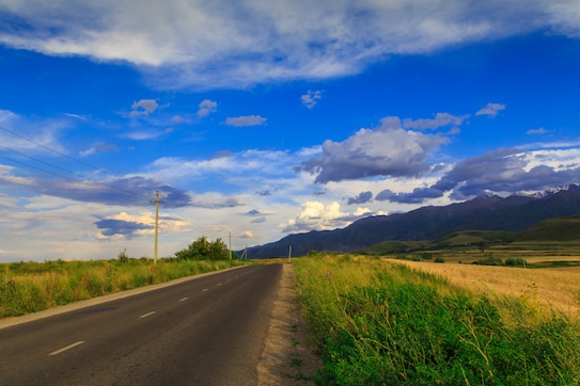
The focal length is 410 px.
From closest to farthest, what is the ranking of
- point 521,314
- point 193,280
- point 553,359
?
point 553,359
point 521,314
point 193,280

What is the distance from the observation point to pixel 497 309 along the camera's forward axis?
7248 millimetres

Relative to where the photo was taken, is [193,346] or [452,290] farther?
[452,290]

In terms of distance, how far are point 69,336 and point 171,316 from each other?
3813 millimetres

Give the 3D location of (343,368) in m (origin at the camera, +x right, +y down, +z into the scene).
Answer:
(0.61, 2.04, 4.75)

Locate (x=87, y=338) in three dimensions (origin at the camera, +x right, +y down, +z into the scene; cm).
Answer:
(-486, 350, 953)

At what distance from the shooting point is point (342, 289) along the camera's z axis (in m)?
11.9

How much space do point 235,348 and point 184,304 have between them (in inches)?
332

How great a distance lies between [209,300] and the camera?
18.2 m

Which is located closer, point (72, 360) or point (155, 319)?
point (72, 360)

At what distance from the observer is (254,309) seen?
15251 millimetres

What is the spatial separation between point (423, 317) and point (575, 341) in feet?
8.37

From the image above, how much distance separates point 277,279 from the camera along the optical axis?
1300 inches

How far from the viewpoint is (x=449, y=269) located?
41.0 meters

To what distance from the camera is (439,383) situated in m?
4.24

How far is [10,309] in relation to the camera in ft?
47.8

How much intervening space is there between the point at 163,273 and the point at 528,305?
31075mm

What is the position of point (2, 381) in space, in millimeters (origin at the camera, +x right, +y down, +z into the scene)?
(-4512, 2968, 6191)

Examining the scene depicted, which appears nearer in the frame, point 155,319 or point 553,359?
point 553,359

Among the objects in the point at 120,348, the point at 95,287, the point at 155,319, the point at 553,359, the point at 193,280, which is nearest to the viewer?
the point at 553,359

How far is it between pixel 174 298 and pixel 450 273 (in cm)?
2155

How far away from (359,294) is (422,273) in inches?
560

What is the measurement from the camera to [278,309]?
15437 millimetres
